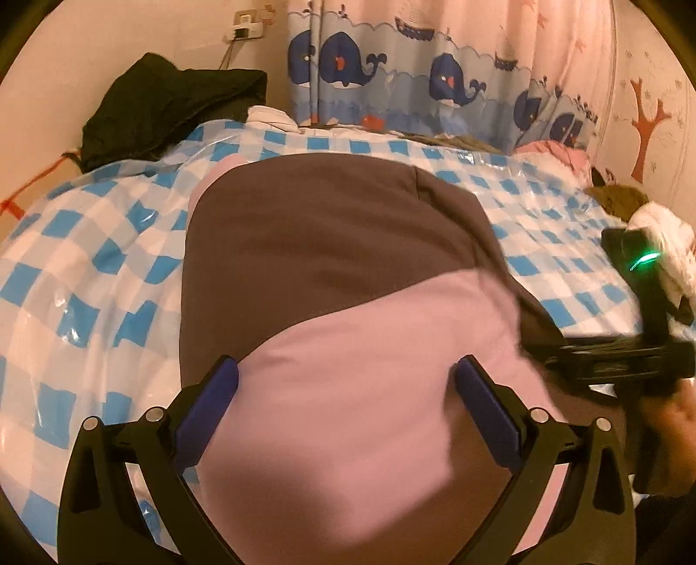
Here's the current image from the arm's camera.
Along the camera's optical axis, how much farther is the spot at 406,75 than the spot at 172,299?
Options: 418.7 cm | 50.9 cm | 207.5 cm | 102.8 cm
50.9 cm
Determine whether the spot at 125,270 is positioned at a distance of less than 10 cm from the camera.
Options: No | Yes
No
Please report the distance between the lens and the spot at 256,141.
Options: 14.3 cm | 52.5 cm | 22.0 cm | 34.0 cm
52.5 cm
